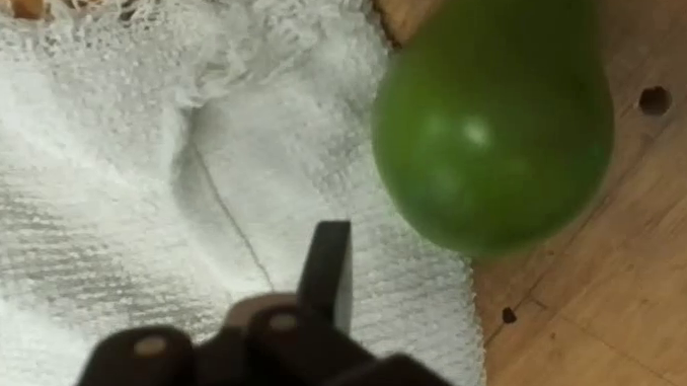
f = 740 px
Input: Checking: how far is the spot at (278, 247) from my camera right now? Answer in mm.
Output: About 246 millimeters.
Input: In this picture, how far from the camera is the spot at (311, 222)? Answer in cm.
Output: About 24.0 centimeters.
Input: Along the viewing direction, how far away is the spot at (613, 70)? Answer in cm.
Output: About 21.8 centimeters.
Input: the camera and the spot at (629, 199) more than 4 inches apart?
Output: Yes.
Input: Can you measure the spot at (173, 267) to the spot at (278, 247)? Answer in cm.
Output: About 4.0 centimeters.
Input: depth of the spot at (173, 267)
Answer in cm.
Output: About 26.2 centimeters.
